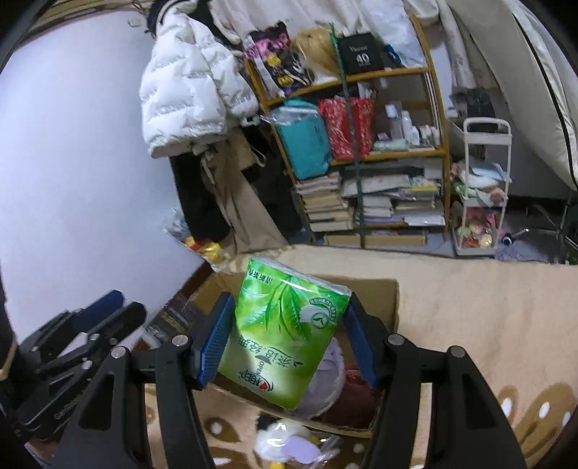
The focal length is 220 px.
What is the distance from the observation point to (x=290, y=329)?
100 mm

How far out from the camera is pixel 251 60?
668 millimetres

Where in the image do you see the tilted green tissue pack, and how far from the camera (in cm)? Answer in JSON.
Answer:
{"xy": [285, 335], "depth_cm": 10.0}

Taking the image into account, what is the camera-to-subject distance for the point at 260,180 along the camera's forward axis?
1047 millimetres

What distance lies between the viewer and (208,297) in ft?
0.95

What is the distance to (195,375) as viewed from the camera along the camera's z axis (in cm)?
6.2

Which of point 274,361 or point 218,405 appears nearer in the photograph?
point 274,361

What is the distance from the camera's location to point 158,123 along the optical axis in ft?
1.77

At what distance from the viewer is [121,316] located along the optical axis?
11.5 centimetres

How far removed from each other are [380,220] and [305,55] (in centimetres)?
78.6

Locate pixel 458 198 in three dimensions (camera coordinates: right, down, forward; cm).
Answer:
(83.1, -20.1, 84.1)

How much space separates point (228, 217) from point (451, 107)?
113.9cm

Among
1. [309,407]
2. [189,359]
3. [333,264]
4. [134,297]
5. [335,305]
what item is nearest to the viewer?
[189,359]

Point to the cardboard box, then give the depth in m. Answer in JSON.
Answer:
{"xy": [375, 292], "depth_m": 0.212}

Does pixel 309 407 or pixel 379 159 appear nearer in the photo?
pixel 309 407

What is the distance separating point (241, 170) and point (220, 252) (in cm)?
42.1

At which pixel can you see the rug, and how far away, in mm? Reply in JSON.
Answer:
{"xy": [469, 307], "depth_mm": 227}

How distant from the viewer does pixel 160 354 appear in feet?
0.21

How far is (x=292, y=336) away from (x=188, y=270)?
48.90 inches

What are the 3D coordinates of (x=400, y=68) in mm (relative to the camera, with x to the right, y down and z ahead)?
(402, -615, 544)
